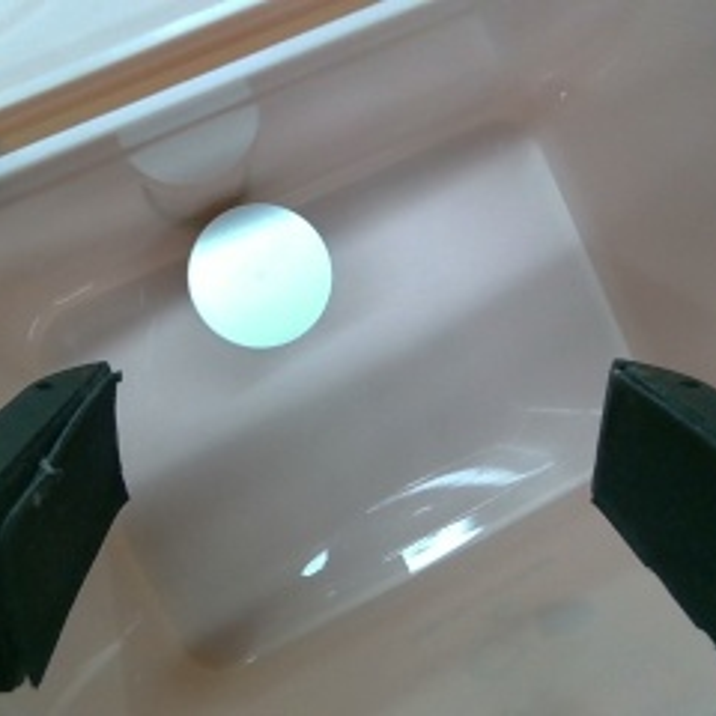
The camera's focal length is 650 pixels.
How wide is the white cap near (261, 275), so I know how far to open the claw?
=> 1.5 inches.
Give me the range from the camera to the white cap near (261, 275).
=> 7.0 inches.
